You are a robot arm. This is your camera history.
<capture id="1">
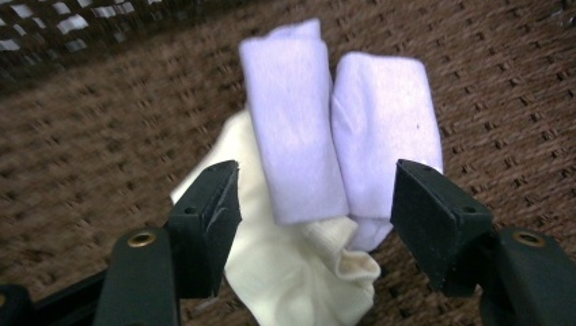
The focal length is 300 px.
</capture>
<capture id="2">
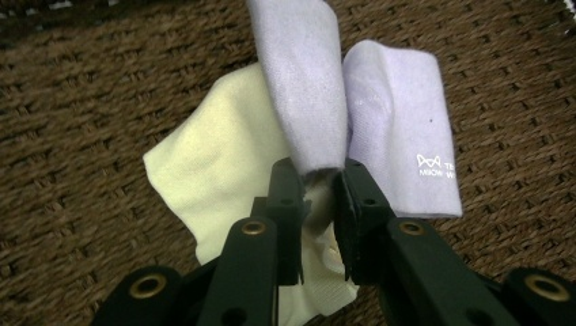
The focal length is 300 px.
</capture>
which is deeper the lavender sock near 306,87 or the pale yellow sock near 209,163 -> The pale yellow sock
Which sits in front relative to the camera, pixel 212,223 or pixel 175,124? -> Pixel 212,223
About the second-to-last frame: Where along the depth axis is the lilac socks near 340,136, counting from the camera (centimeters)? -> 13.6 centimeters
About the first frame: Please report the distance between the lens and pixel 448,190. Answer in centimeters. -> 7.8 centimeters
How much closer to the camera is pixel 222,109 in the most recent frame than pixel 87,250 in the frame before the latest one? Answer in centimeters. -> 3.7 centimeters
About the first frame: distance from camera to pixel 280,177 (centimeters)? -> 12.1 centimeters
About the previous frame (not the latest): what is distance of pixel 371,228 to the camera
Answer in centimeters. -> 13.8 centimeters
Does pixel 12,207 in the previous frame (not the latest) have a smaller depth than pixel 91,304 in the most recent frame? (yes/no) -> No
